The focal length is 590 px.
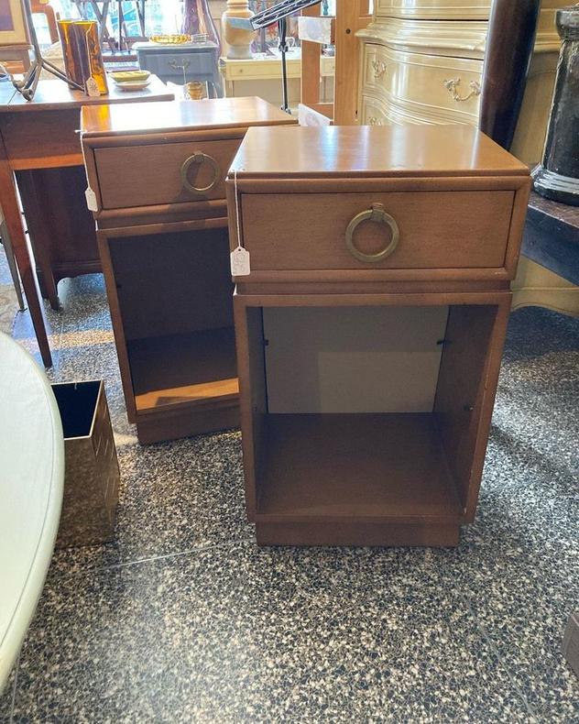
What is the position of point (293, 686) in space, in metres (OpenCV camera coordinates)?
(0.01, 0.51, 0.92)

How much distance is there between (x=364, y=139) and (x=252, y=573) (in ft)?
2.65

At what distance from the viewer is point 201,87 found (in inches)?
71.4

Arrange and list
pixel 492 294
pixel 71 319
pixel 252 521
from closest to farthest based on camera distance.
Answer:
pixel 492 294 < pixel 252 521 < pixel 71 319

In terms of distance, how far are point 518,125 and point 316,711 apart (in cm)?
143

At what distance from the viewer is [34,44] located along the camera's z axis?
66.9 inches

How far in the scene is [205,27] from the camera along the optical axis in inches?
165

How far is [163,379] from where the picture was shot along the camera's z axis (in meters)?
1.53

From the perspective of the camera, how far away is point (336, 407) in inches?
53.8

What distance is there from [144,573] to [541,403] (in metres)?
1.10

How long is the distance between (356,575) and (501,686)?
30 cm

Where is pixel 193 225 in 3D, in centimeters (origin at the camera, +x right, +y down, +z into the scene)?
(-20, -29, 126)

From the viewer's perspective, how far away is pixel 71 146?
5.10 ft

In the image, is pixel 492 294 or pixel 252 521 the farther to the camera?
pixel 252 521

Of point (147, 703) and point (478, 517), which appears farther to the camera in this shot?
point (478, 517)

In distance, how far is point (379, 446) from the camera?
4.19 ft

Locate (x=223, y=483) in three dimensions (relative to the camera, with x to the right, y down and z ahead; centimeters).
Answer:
(-15, 28, 134)

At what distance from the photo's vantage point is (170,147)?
46.3 inches

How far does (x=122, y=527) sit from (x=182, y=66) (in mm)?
3505

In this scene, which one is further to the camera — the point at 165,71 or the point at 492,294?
the point at 165,71

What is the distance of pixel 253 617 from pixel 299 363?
517 millimetres

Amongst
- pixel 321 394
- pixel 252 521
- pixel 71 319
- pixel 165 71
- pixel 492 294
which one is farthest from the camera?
pixel 165 71

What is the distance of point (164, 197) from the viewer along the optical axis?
1223 millimetres
